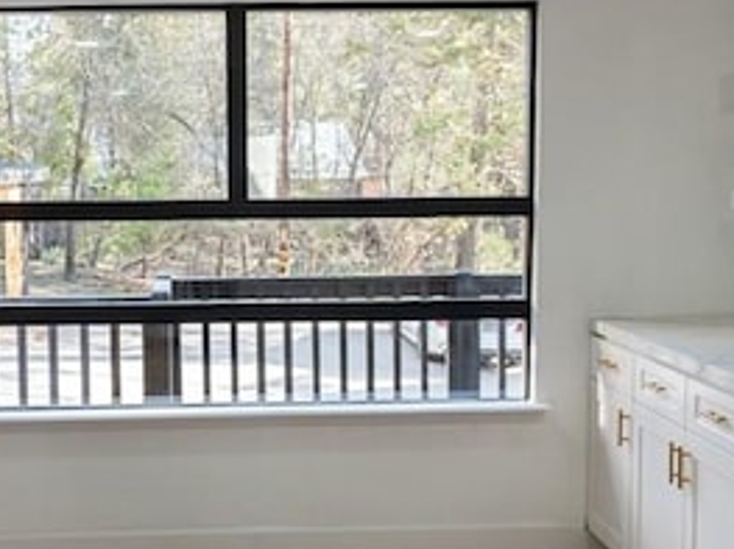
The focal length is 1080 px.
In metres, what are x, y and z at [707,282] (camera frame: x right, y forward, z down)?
(1.25, 4.21, 0.03)

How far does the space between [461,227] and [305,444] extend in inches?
39.8

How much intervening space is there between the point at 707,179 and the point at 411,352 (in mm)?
1258

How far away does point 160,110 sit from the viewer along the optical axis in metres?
3.96

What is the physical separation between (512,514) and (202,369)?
4.26 ft

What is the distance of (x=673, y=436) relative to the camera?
3427mm

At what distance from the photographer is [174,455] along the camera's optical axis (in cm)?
397

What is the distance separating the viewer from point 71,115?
3912mm

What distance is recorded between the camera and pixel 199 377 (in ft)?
13.4

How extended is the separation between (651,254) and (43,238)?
7.43ft

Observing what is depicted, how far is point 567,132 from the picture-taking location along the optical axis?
13.4 feet

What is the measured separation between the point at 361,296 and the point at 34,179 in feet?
4.27

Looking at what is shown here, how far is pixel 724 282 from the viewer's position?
13.9ft

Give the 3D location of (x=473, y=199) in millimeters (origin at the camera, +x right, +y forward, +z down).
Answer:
(387, 4131, -281)

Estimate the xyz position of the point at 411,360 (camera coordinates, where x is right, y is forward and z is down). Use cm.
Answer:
(16, 418, 33)

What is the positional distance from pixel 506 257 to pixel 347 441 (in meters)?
0.92

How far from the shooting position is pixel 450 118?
13.5 feet

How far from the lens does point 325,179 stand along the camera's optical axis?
4.06 m
